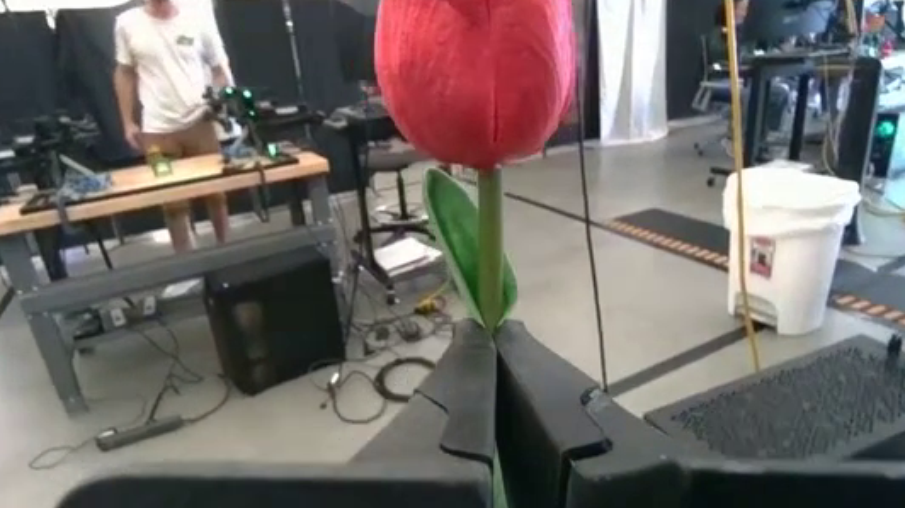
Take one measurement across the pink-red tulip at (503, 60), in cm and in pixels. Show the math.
Real span: about 3.5 cm
Endpoints: (376, 60), (574, 60)
Apparent span = 574 - 376 = 198 px
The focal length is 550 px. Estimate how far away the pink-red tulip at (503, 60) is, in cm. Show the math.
Distance from the camera = focal length * real span / apparent span = 550 * 3.5 / 198 = 9.7 cm
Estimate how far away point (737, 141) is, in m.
1.11
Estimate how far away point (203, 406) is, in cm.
217.8
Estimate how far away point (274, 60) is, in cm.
375.9
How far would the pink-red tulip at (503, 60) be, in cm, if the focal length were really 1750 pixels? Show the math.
Distance from the camera = focal length * real span / apparent span = 1750 * 3.5 / 198 = 30.9 cm
